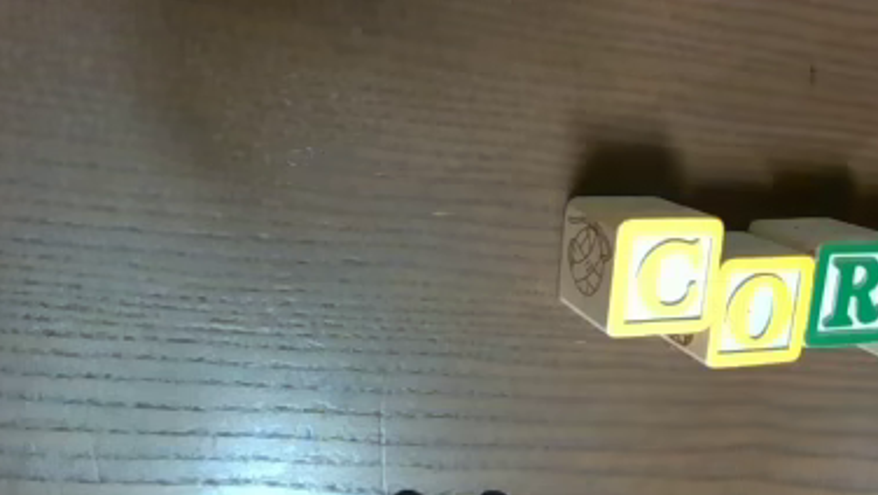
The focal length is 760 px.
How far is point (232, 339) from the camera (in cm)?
19.4
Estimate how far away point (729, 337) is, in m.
0.198
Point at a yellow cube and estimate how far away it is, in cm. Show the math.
Position in the image: (760, 295)
Edge pixels: (720, 367), (790, 248)
Apparent size = √((790 - 720)² + (367 - 248)²) = 138 px
Physical size ≈ 3.6 cm
Depth = focal length · physical size / apparent size = 760 · 3.6 / 138 = 19.8 cm
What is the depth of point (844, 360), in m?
0.250
